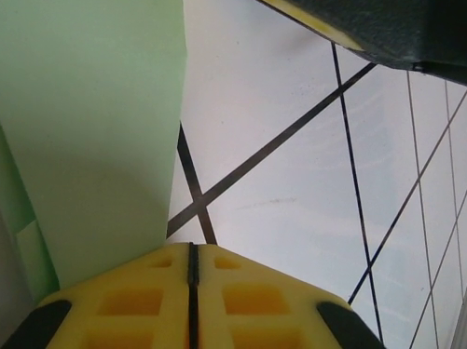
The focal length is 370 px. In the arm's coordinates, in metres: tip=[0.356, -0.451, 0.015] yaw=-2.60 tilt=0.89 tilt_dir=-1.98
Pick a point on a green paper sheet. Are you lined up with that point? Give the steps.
Green paper sheet: at (68, 0)
Where the gripper would land, going straight down: (174, 255)
Error right in the picture ≈ -0.031 m
Error up in the picture ≈ 0.061 m
Picture right, in the arm's axes = (cos(yaw), sin(yaw)) = (cos(-2.60), sin(-2.60)) = (-0.857, -0.516)
Picture up, in the arm's axes = (-sin(yaw), cos(yaw)) = (0.516, -0.857)
Move = error right × picture right + error up × picture up = -0.031 × (-0.857, -0.516) + 0.061 × (0.516, -0.857) = (0.058, -0.036) m
New position = tip + move = (0.356, -0.451) + (0.058, -0.036) = (0.414, -0.487) m
Distance to move = √(0.058² + (-0.036)²) = 0.068 m
Lined up (within 0.02 m)? 0.068 ≥ 0.02, so no
